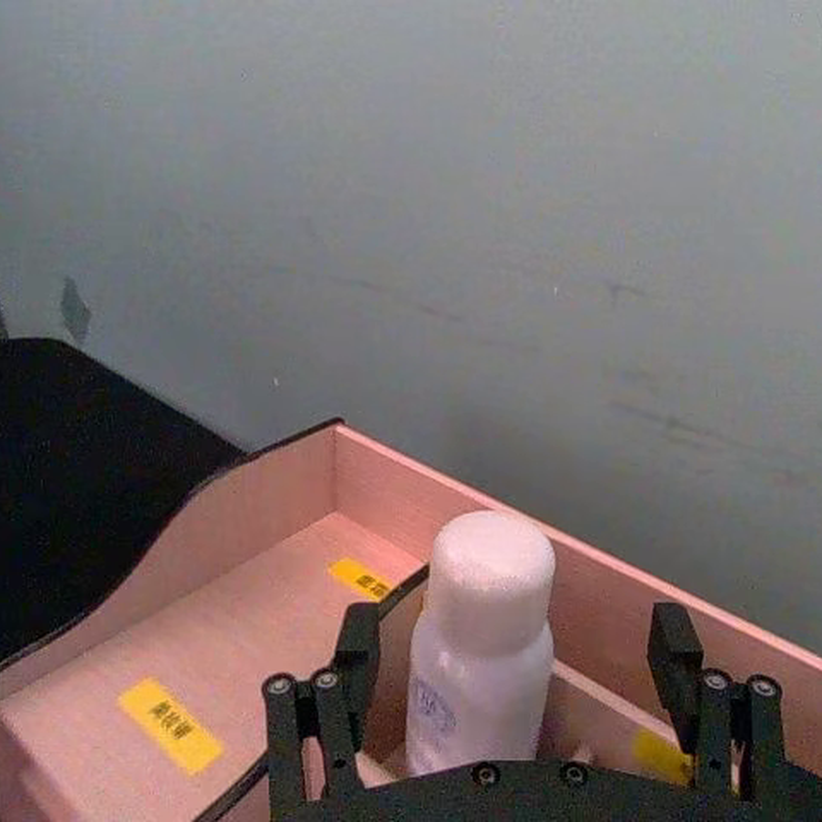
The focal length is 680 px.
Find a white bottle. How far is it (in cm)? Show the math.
Location: (482, 641)
Endpoints: (411, 640), (552, 649)
Apparent span = √((552 - 411)² + (649 - 640)²) = 141 px
Actual span ≈ 4.2 cm
Distance = focal length · actual span / apparent span = 680 · 4.2 / 141 = 20.3 cm
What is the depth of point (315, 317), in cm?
47.5
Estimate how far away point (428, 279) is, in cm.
39.9
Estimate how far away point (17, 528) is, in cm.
47.2
